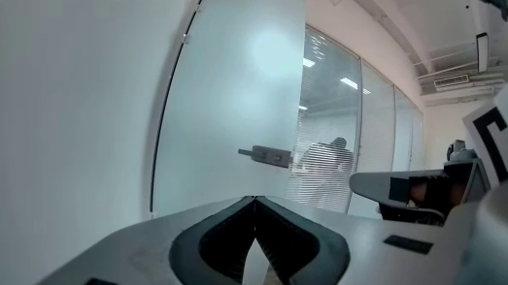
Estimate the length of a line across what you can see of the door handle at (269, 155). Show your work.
Real size ≈ 23.3 cm
Edge pixels: (240, 149), (290, 160)
Apparent size = √((290 − 240)² + (160 − 149)²) = 51 px
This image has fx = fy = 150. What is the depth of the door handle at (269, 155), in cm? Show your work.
Distance = focal length × real size / apparent size = 150 × 23.3 / 51 = 68.5 cm
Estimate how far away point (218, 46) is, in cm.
86.4
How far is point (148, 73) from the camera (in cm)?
78.8
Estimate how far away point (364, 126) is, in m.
1.57
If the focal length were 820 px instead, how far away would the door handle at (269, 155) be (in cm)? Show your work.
Distance = focal length × real size / apparent size = 820 × 23.3 / 51 = 374.6 cm
